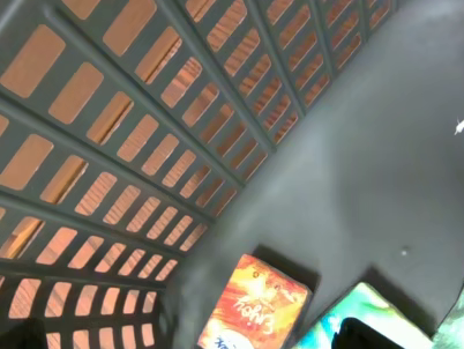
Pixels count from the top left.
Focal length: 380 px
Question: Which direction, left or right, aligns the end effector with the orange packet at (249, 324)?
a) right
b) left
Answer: a

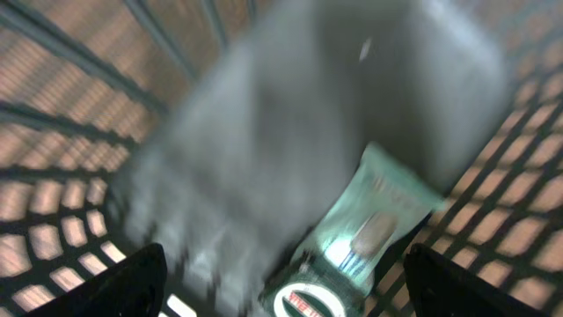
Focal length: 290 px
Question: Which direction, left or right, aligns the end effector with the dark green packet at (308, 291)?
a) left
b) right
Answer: b

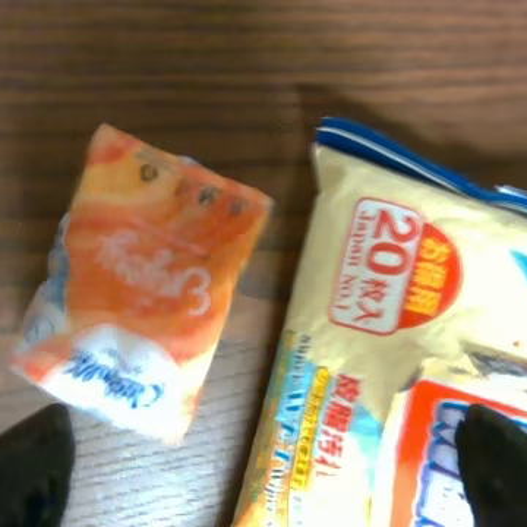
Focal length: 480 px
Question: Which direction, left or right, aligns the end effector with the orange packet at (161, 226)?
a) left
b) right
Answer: a

